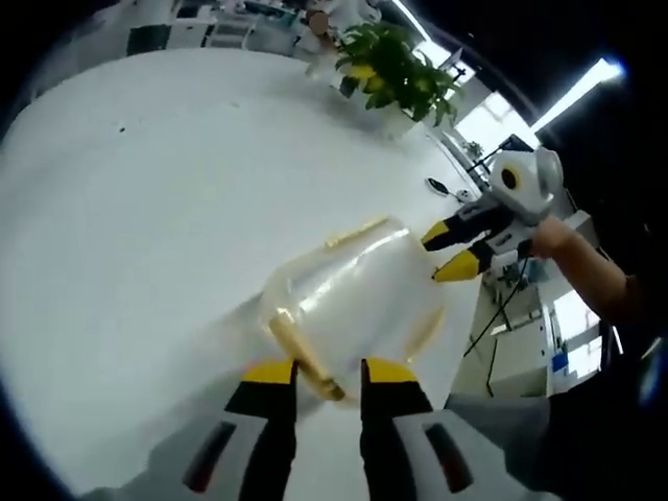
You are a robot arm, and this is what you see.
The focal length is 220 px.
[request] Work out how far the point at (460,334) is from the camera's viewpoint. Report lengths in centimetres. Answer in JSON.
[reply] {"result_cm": 33.5}
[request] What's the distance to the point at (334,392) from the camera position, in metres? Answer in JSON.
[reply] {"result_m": 0.115}
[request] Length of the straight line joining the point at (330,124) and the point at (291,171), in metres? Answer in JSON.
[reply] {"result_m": 0.241}
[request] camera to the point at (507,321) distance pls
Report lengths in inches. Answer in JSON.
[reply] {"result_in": 98.8}
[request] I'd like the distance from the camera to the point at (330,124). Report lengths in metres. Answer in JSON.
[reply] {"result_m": 0.437}
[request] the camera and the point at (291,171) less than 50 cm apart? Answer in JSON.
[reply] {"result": true}
